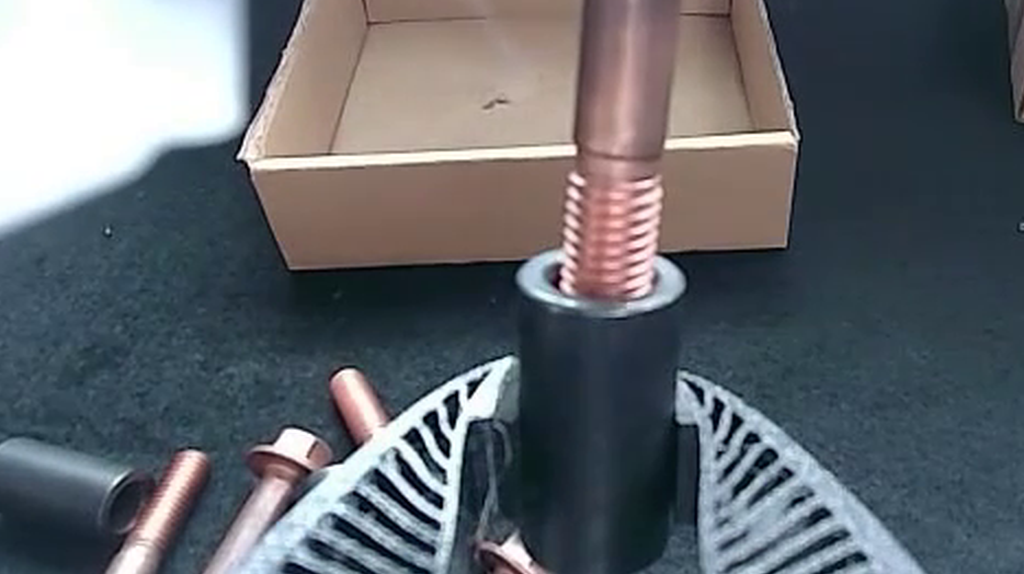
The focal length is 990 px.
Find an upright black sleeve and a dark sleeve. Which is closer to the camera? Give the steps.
Upright black sleeve: pixel (599, 450), depth ~ 11.7 cm
Dark sleeve: pixel (55, 483), depth ~ 23.5 cm
Compare the depths: 11.7 < 23.5
Closer: upright black sleeve
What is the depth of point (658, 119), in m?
0.105
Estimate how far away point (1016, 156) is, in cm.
34.8
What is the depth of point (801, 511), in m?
0.103
